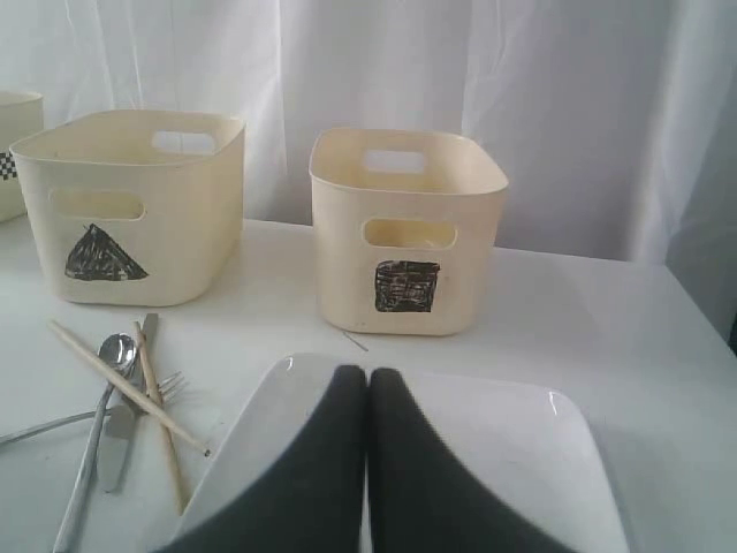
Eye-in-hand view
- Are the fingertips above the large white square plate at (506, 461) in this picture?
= yes
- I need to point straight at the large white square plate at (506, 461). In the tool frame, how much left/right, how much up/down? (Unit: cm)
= right 10.0, down 20.3
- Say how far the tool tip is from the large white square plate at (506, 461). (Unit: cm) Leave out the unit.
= 31.5
